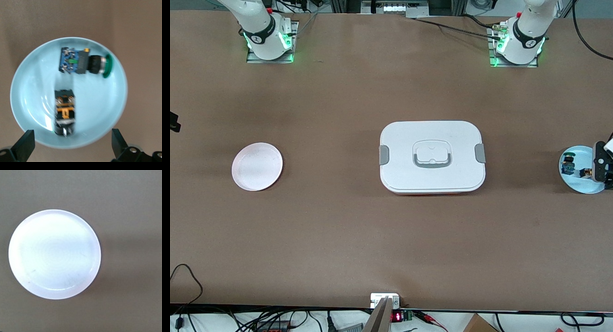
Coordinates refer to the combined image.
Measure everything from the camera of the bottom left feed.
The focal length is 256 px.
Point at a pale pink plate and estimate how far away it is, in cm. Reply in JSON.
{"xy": [55, 254], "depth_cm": 52.8}
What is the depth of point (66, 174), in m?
0.500
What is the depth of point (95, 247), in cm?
51.5
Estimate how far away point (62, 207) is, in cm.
51.2
